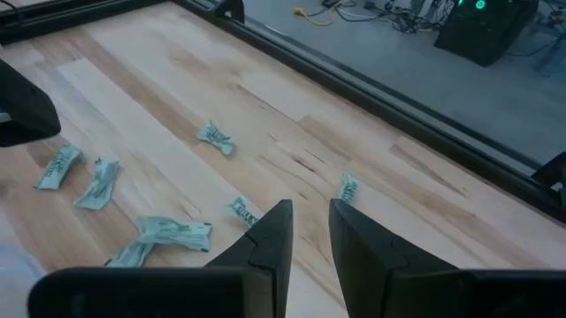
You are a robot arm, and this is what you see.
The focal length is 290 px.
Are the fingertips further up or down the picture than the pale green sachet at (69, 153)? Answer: down
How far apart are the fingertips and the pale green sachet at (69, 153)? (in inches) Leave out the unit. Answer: 12.6
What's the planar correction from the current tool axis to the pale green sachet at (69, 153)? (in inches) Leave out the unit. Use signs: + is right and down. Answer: [-9.7, 1.8]
